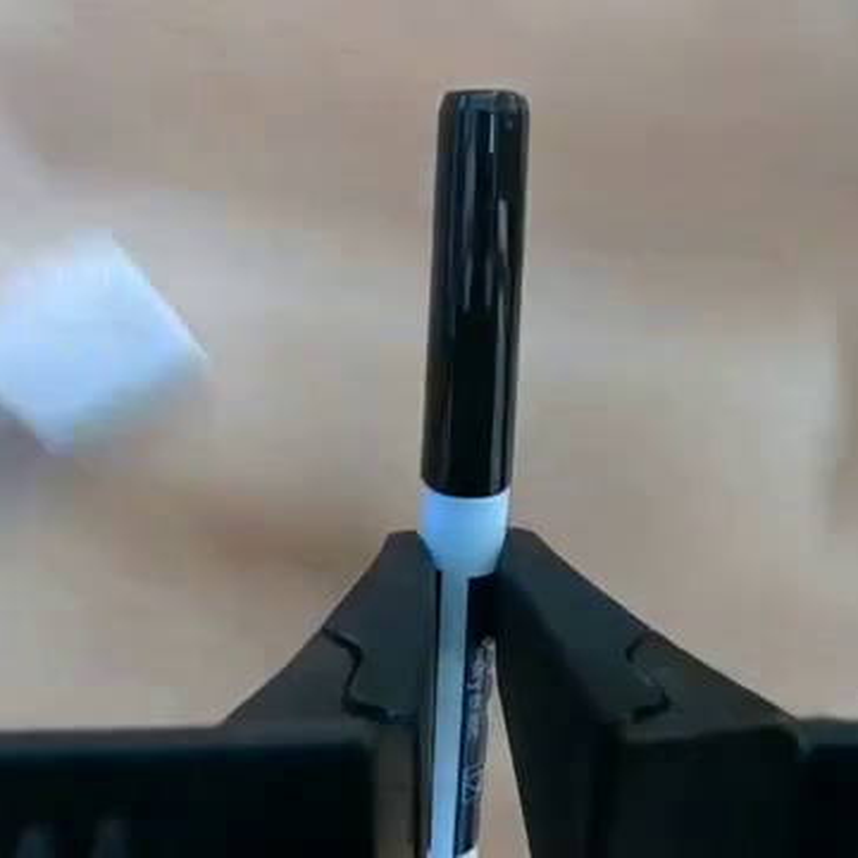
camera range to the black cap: 81 millimetres
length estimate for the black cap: 45 millimetres
